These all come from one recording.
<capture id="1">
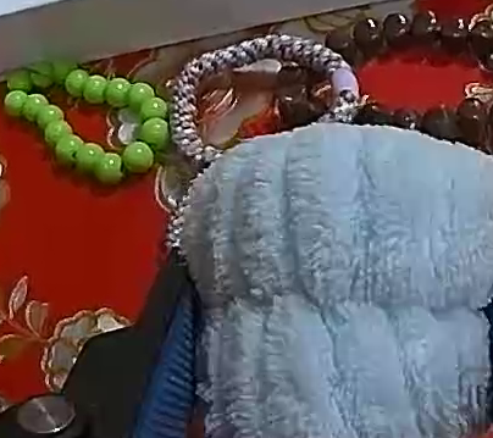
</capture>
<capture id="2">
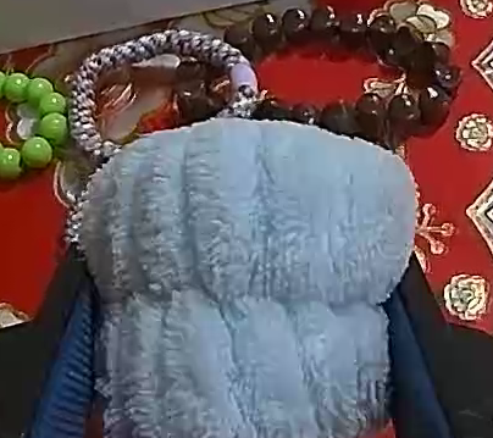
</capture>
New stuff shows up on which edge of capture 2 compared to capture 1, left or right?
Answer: Right
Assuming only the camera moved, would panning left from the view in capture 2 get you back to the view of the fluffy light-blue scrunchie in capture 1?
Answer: Yes
